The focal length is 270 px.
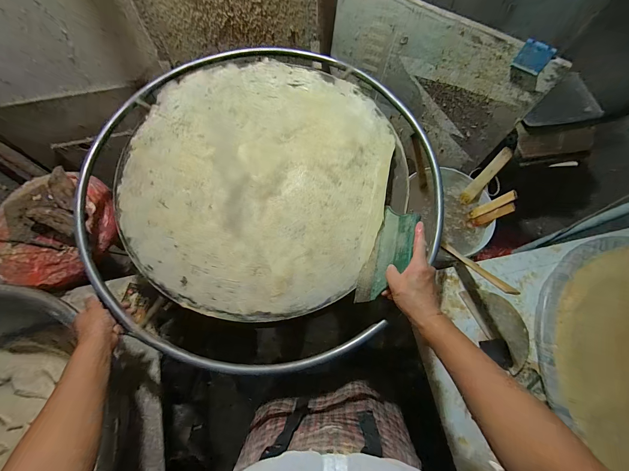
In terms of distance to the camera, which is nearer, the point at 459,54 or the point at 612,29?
the point at 459,54

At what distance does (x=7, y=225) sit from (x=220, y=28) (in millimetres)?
793

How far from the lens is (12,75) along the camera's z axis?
2.616 ft

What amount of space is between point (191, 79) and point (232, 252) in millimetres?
461

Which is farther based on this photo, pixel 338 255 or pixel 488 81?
pixel 488 81

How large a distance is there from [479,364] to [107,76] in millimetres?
1200

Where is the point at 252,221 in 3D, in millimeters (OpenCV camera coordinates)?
(-130, -29, 564)

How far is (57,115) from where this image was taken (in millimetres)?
932

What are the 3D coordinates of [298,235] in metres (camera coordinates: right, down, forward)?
(-0.033, 0.000, 0.555)

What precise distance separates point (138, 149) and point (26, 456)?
0.55 m

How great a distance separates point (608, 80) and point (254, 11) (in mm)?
1483

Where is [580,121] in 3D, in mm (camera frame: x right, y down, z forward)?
(1058, -453, 1073)

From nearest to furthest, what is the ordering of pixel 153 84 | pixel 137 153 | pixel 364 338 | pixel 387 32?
1. pixel 364 338
2. pixel 137 153
3. pixel 153 84
4. pixel 387 32

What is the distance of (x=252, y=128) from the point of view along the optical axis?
64.0 centimetres

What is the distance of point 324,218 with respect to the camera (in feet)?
1.87

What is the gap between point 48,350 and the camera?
0.69 metres

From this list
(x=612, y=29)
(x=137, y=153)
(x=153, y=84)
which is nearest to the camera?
(x=137, y=153)

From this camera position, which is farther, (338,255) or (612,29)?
(612,29)

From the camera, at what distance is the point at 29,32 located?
728 millimetres

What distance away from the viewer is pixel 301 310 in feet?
1.67

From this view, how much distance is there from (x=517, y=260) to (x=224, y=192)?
0.83 m

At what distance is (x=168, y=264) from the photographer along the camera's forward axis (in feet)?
1.76

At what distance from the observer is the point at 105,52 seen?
2.593ft
